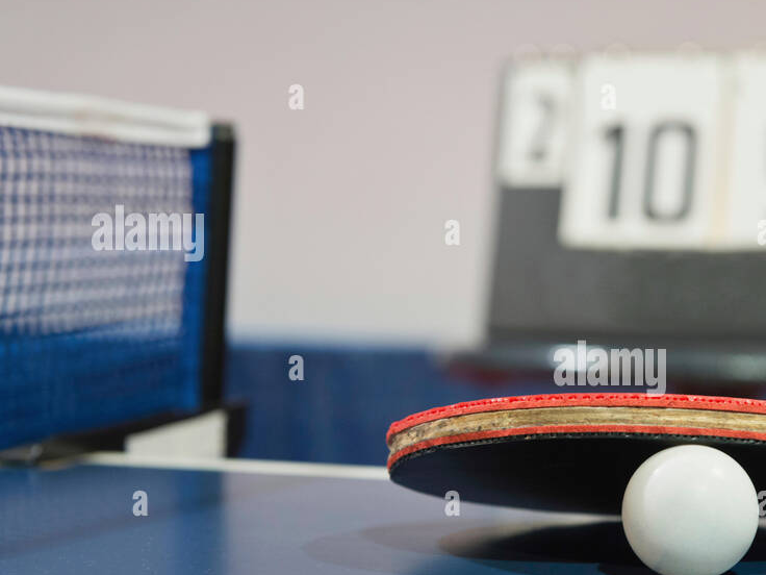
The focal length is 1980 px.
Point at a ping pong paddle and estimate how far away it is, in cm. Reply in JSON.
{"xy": [750, 436], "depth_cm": 57.6}
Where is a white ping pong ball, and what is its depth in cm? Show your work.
Position in the image: (690, 513)
Edges: (644, 463), (736, 564)
Size in pixels = √((736 − 644)² + (564 − 463)²) = 137 px
Physical size ≈ 4.0 cm
Depth = focal length × physical size ÷ size in pixels = 1980 × 4.0 ÷ 137 = 57.8 cm
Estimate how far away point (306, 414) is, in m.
1.643
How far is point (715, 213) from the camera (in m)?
1.595
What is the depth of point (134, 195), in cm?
91.6
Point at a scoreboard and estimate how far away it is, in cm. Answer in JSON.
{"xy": [725, 194], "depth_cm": 159.8}
